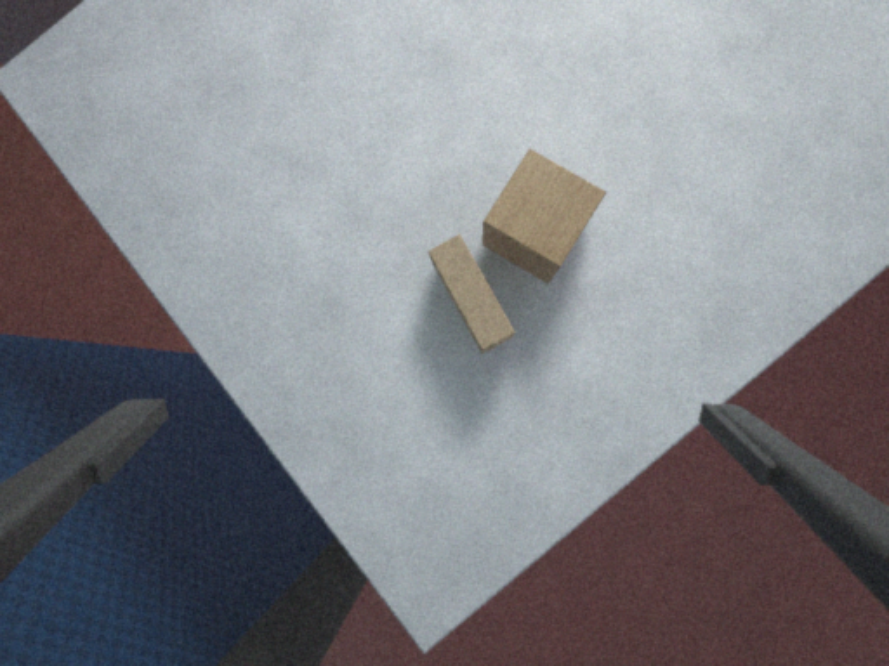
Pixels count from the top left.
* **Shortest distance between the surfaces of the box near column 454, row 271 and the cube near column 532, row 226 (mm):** 16
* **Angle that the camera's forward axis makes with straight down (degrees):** 7
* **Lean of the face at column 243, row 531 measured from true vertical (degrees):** 0
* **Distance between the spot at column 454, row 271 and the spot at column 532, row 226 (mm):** 59
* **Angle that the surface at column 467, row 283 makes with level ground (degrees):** 0
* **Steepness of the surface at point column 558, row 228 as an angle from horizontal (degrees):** 0
